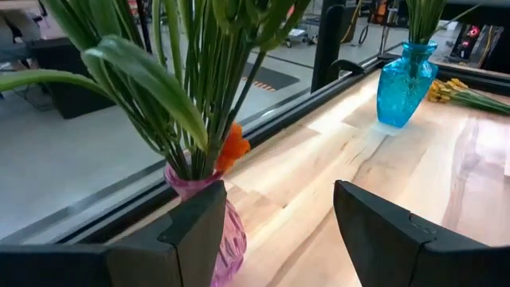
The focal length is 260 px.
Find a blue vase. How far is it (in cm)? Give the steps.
Pixel: (408, 75)
Edges: (382, 68), (426, 92)
Size in the image = √((426 − 382)² + (92 − 68)²) = 50 px
True size ≈ 7.5 cm
Distance from the camera = focal length × true size / size in the image = 260 × 7.5 / 50 = 39.0 cm
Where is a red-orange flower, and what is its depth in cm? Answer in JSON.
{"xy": [236, 147], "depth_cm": 14.9}
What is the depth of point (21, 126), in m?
2.066
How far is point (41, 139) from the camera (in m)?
1.926
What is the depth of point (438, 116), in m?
0.449
